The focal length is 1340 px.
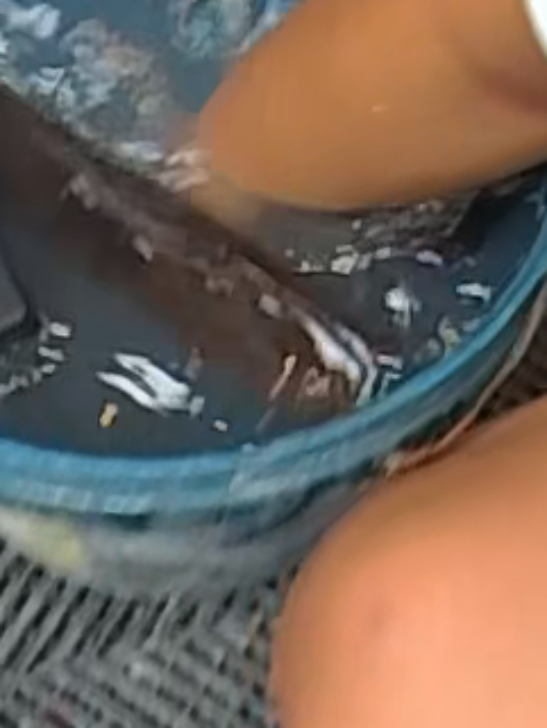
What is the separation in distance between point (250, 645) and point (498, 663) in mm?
368

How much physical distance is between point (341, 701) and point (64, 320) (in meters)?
0.172

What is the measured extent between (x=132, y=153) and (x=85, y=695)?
0.316m

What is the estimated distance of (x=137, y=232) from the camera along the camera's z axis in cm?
49.5

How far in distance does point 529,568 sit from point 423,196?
15.3 centimetres

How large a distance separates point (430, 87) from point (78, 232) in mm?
150

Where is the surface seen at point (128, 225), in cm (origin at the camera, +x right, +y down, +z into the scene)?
(-5.4, -5.1, 49.5)

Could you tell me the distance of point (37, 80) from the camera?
527 mm

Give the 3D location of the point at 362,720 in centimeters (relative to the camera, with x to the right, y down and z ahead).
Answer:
(2.4, 9.5, 37.9)

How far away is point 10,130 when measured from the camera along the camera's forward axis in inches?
20.43

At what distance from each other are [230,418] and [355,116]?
0.381 feet

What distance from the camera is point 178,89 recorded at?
0.536m

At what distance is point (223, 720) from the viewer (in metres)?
0.710

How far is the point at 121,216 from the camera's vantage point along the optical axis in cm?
49.7

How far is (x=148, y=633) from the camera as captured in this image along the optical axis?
720 millimetres

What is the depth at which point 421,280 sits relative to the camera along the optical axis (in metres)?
0.476

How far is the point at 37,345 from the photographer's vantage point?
47.7 cm

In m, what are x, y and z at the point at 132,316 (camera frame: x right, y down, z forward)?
(-0.050, -0.017, 0.479)
